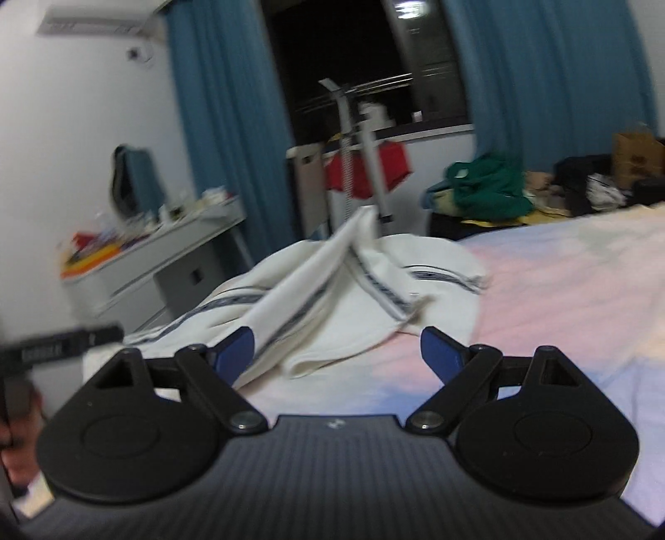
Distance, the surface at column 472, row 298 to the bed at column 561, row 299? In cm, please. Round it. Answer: Around 16 centimetres.
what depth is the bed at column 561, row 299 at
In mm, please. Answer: Around 413 millimetres.
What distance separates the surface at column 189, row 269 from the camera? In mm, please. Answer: Around 2141 millimetres.
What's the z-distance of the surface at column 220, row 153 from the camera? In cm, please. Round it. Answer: Around 212 centimetres.
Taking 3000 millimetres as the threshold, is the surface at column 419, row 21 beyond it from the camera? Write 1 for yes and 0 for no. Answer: 0
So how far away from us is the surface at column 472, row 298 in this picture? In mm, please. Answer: Around 475 millimetres.
